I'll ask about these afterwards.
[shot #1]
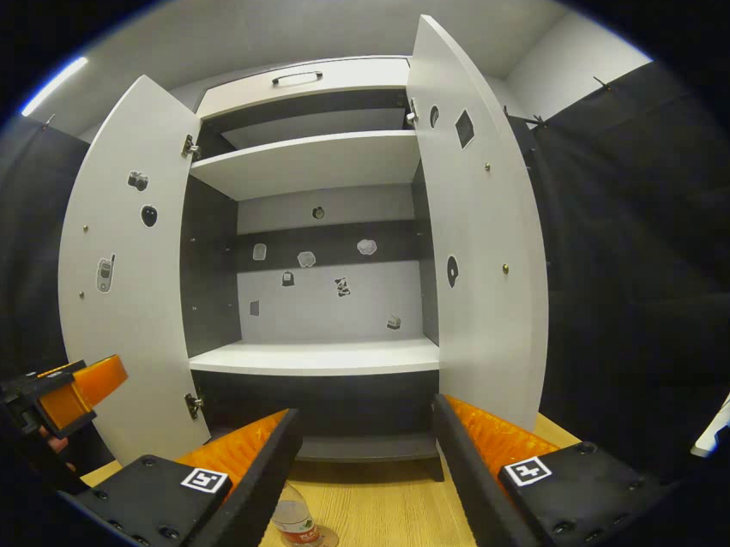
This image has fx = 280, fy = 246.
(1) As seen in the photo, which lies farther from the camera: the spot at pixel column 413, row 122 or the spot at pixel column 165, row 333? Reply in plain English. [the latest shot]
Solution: The spot at pixel column 413, row 122 is farther.
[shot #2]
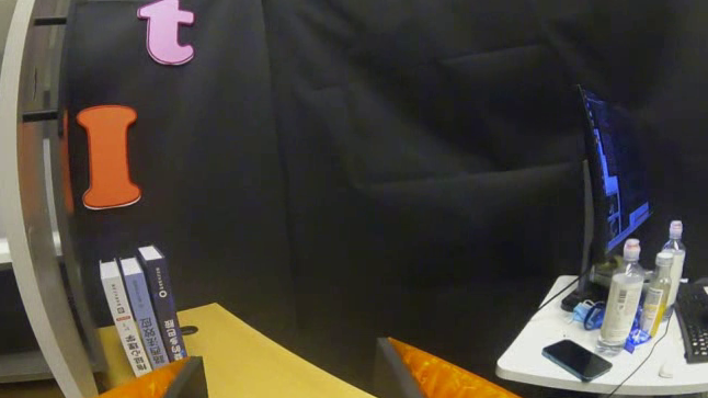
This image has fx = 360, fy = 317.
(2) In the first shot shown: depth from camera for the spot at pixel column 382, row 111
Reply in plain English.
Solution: Estimated at 539 mm.
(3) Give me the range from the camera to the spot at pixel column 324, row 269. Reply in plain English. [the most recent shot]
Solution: That's 1110 mm.
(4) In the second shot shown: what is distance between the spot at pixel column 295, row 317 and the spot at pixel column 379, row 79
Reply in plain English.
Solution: Around 965 mm, point to point.
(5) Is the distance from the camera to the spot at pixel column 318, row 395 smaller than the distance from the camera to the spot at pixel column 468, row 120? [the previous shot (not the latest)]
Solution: No
